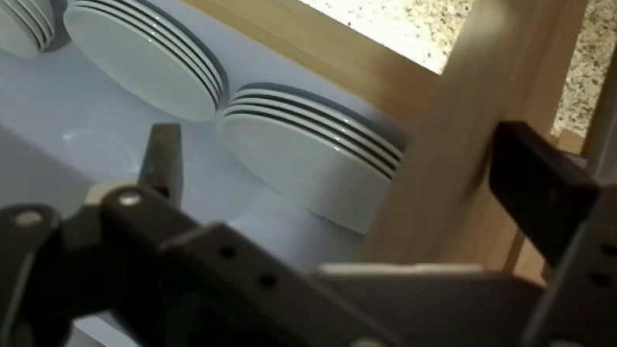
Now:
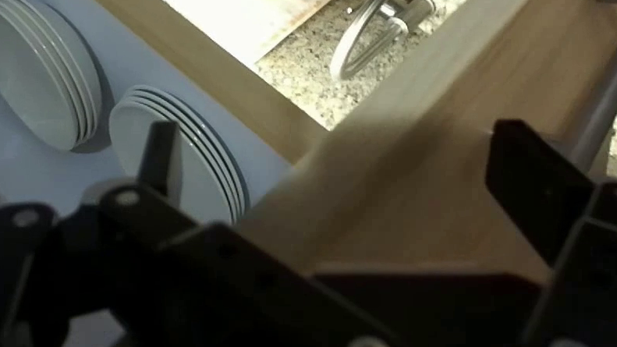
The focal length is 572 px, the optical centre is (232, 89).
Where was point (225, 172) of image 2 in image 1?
[197, 61]
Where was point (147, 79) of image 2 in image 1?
out of view
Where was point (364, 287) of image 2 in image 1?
on the gripper
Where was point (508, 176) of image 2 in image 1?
on the gripper
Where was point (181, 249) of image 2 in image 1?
on the gripper
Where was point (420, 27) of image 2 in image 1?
out of view
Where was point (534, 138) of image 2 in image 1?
on the gripper
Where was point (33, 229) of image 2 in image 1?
on the gripper
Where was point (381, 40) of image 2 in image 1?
out of view
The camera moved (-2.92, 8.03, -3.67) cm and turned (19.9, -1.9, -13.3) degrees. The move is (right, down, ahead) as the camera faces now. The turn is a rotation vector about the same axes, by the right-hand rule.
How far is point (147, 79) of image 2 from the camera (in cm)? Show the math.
In image 1: out of view, so can't triangulate
Depth by eye ≈ 69.9 cm
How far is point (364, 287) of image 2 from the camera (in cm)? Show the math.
In image 1: it moves with the camera, so can't triangulate
Depth by eye ≈ 9.4 cm
